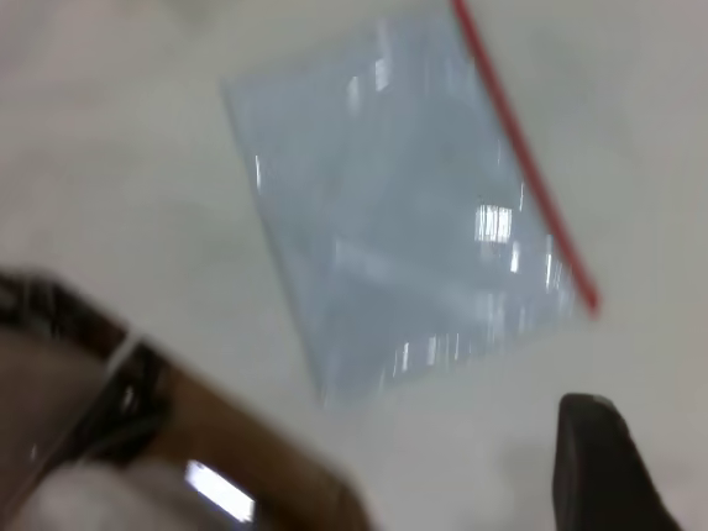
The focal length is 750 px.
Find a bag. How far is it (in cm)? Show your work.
Location: (396, 209)
Edges: (324, 47), (467, 359)
Apparent size = sqrt((467 - 324)**2 + (359 - 47)**2) = 343 px
True size ~ 30.5 cm
Depth = focal length * true size / apparent size = 750 * 30.5 / 343 = 66.7 cm
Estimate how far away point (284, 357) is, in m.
0.61
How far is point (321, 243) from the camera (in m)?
0.63
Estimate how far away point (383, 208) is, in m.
0.63
